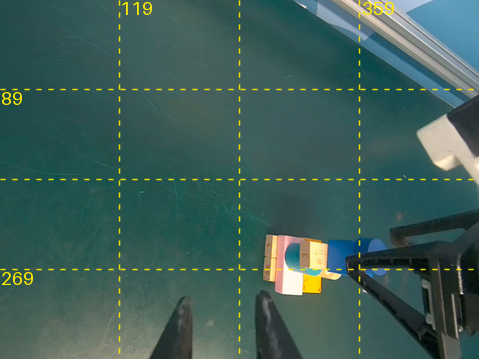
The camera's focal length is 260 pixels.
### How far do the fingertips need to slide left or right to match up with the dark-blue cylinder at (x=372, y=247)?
13.8 centimeters to the right

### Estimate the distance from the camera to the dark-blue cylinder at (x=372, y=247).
23.5 centimeters

